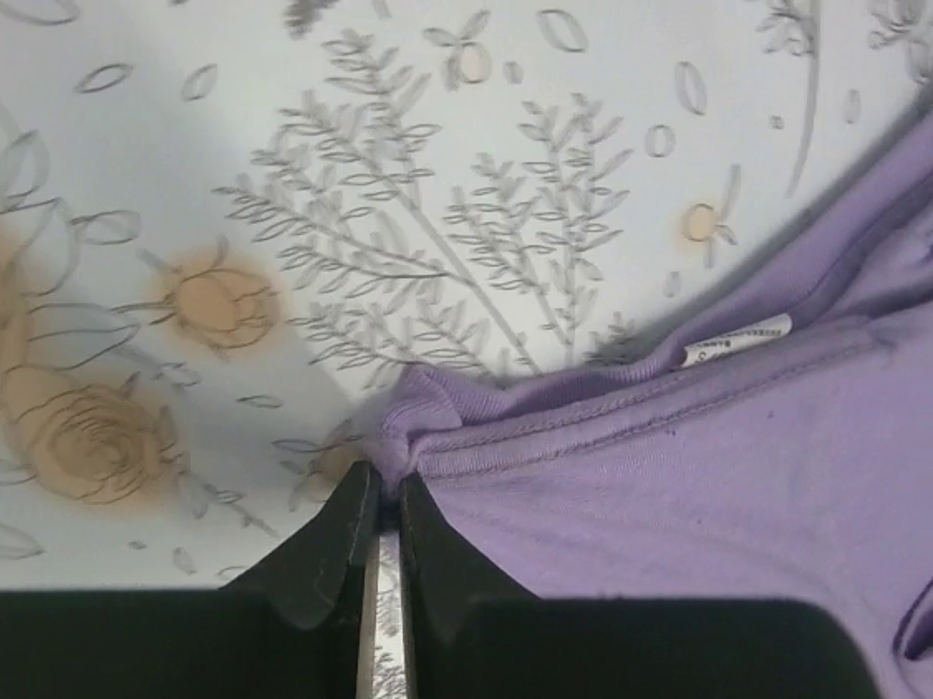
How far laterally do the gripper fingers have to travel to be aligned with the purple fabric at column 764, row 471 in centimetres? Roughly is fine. right: 10 centimetres
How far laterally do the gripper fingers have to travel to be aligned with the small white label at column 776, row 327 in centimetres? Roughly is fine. right: 10 centimetres
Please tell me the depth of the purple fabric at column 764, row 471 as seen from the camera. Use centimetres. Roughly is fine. approx. 17 centimetres
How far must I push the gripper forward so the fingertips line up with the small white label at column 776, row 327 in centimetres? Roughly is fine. approx. 3 centimetres
